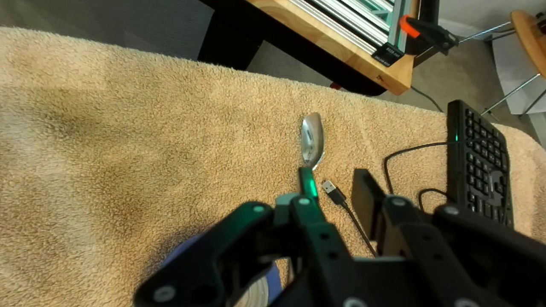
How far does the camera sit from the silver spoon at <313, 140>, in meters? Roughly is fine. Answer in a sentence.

From where the picture was taken, the silver spoon at <313, 140> is about 0.37 m away.

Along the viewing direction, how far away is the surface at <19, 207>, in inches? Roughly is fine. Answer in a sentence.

The depth of the surface at <19, 207> is 9 in.

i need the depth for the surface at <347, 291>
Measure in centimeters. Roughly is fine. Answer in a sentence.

Measured from the camera, the surface at <347, 291> is 7 cm away.

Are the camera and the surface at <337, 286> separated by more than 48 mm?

yes

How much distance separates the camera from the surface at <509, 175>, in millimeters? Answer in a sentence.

The distance between the lens and the surface at <509, 175> is 514 mm.

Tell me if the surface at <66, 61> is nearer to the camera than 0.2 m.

no

